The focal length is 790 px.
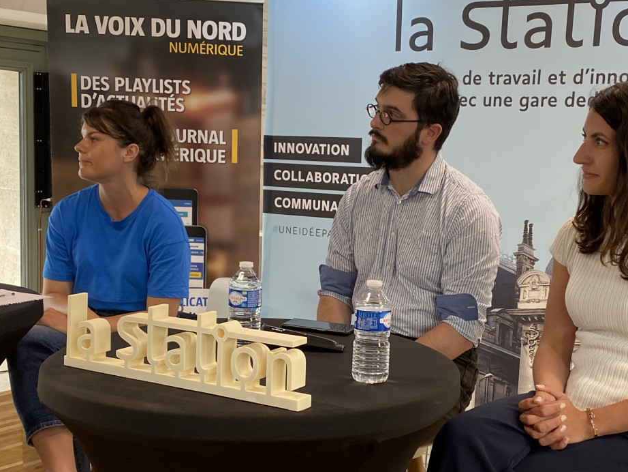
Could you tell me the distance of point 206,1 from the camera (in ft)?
11.6

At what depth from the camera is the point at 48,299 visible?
233 cm

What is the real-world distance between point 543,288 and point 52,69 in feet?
7.57

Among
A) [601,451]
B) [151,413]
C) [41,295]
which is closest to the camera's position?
[151,413]

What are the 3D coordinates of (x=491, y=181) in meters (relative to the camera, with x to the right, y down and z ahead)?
(0.66, -0.20, 2.92)

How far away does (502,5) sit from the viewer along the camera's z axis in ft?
9.41

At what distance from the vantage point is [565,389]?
73.1 inches

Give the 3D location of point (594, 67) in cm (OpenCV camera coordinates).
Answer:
(96, -58, 271)

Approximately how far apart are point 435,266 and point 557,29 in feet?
3.46

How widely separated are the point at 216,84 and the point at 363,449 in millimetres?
2565

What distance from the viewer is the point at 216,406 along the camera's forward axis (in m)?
1.24

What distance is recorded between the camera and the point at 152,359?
1398mm

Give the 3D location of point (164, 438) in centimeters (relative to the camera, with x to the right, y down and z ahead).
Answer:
(-23, 31, 120)

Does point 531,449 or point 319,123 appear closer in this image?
point 531,449

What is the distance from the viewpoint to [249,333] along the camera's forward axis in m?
1.34

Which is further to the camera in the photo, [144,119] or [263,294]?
[263,294]

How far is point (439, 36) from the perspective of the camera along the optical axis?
3.00 m

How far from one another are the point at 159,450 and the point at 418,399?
1.39ft

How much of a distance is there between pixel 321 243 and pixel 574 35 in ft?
4.12

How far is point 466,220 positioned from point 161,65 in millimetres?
1838

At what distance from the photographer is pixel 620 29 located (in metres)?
2.66

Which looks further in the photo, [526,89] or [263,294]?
[263,294]

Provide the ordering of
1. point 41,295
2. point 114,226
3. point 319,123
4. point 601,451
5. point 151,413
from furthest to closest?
point 319,123 > point 114,226 > point 41,295 > point 601,451 > point 151,413
